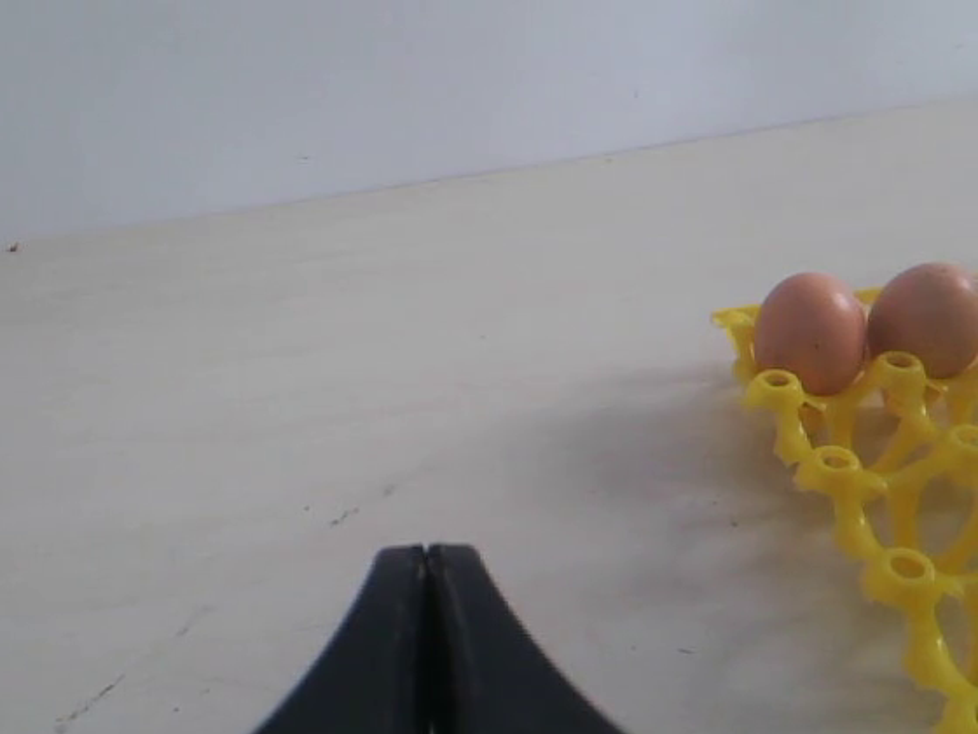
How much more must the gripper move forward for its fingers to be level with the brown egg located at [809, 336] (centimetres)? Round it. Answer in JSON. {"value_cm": 23}
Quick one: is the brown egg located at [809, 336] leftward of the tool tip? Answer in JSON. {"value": false}
